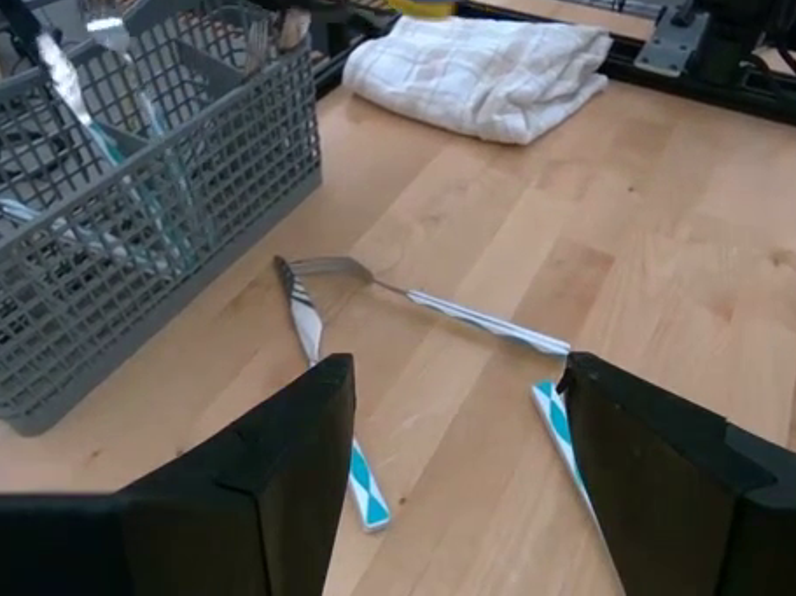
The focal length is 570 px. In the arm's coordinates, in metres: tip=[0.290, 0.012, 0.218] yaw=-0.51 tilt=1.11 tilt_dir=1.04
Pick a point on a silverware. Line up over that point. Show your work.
Silverware: at (342, 264)
Where the gripper would land: below the image
Gap right in the image ~ -0.054 m
Gap up in the image ~ 0.258 m
Image right, in the arm's axes = (cos(yaw), sin(yaw)) = (cos(-0.51), sin(-0.51)) = (0.873, -0.488)
Image up, in the arm's axes = (-sin(yaw), cos(yaw)) = (0.488, 0.873)
Move = gap right * image right + gap up * image up = -0.054 * (0.873, -0.488) + 0.258 * (0.488, 0.873) = (0.079, 0.252) m
Target = tip + move = (0.290, 0.012) + (0.079, 0.252) = (0.369, 0.264) m
Distance to move = sqrt(0.079**2 + 0.252**2) = 0.264 m
Lined up before the move (within 0.02 m)? 0.264 >= 0.02, so no
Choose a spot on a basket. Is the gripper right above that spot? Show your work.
Basket: at (23, 301)
Where the gripper would land: below the image
Gap right in the image ~ -0.211 m
Gap up in the image ~ 0.140 m
Image right, in the arm's axes = (cos(yaw), sin(yaw)) = (cos(-0.51), sin(-0.51)) = (0.873, -0.488)
Image up, in the arm's axes = (-sin(yaw), cos(yaw)) = (0.488, 0.873)
Move = gap right * image right + gap up * image up = -0.211 * (0.873, -0.488) + 0.140 * (0.488, 0.873) = (-0.116, 0.225) m
Target = tip + move = (0.290, 0.012) + (-0.116, 0.225) = (0.174, 0.237) m
Distance to move = sqrt((-0.116)**2 + 0.225**2) = 0.253 m
Lined up (within 0.02 m)? 0.253 >= 0.02, so no
